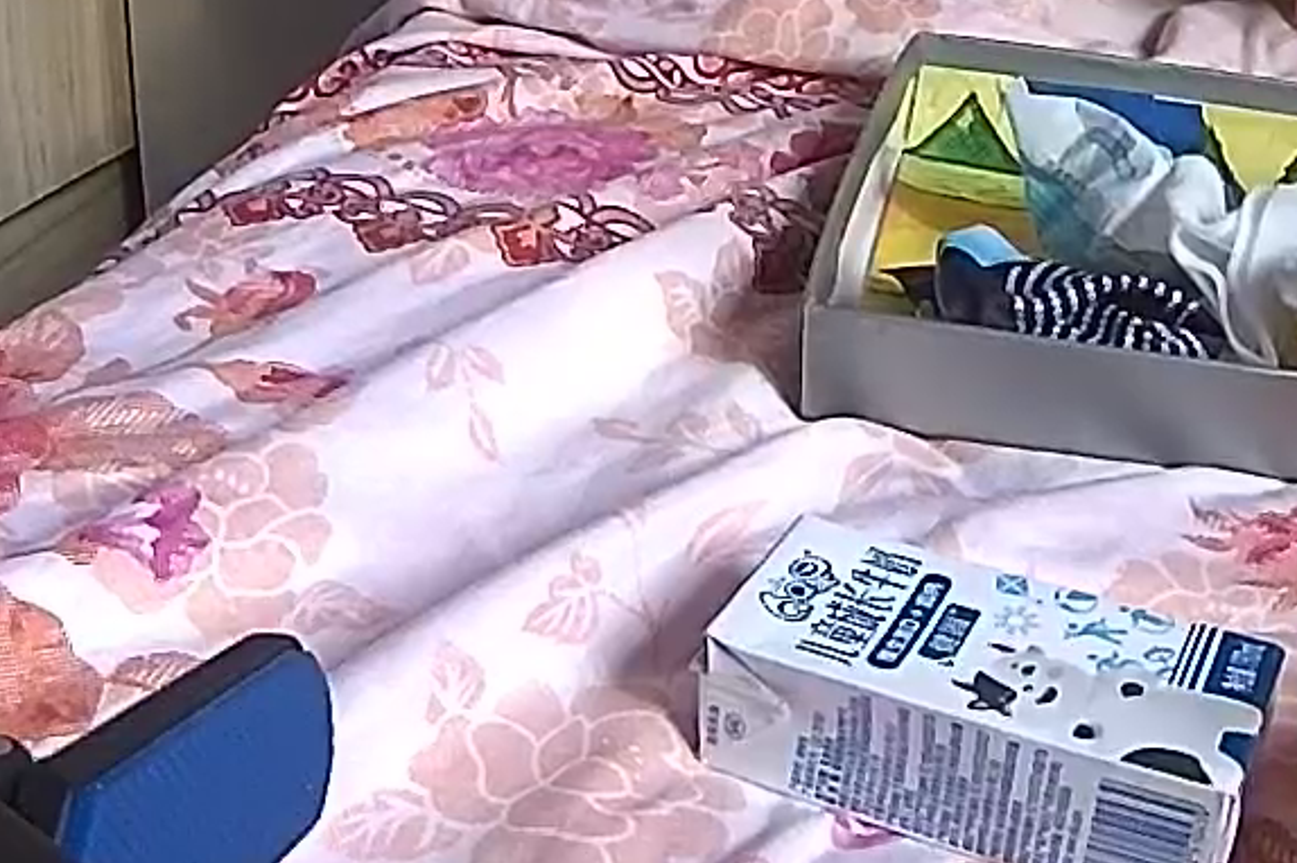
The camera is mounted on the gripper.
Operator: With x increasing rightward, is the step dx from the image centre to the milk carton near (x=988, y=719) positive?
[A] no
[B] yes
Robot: [B]
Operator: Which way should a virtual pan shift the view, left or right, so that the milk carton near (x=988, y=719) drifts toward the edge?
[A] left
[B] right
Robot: [A]
